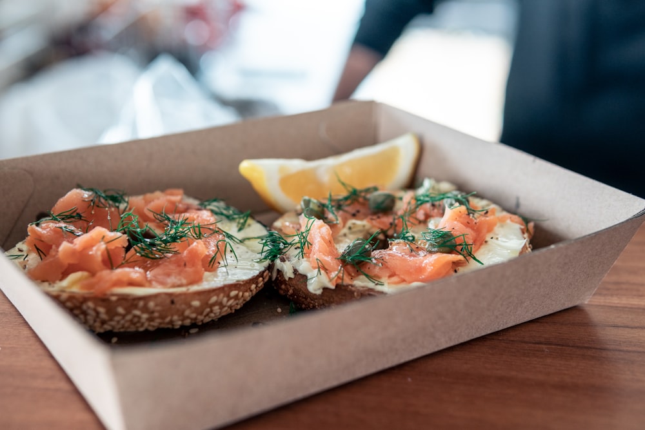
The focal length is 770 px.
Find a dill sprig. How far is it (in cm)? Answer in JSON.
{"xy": [162, 239], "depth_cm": 28.5}
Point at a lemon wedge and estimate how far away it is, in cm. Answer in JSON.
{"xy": [331, 170], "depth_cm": 36.4}
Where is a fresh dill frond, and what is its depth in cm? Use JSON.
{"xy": [446, 200], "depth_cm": 33.2}
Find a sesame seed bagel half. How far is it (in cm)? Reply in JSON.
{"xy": [144, 258], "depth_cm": 27.9}
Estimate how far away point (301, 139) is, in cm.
38.7
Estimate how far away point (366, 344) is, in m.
0.236
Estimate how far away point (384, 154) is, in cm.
37.7
